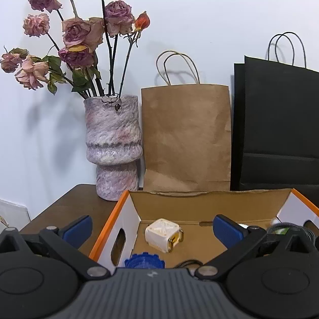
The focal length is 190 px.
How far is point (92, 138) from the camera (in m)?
0.38
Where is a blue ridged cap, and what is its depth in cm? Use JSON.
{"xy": [145, 260], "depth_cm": 22.5}
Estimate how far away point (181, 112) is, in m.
0.39
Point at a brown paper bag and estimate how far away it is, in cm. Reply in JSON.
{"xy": [186, 137], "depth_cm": 40.0}
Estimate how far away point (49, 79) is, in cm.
31.4
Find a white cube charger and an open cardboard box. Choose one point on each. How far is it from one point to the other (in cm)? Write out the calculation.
White cube charger: pixel (163, 235), depth: about 26.1 cm
Open cardboard box: pixel (205, 201), depth: about 32.0 cm
Offset in the image plane: about 8.6 cm
Depth offset = 32.0 - 26.1 = 5.9 cm
Straight-line distance = sqrt(offset in the image plane^2 + depth offset^2) = sqrt(8.6^2 + 5.9^2) = 10.4 cm
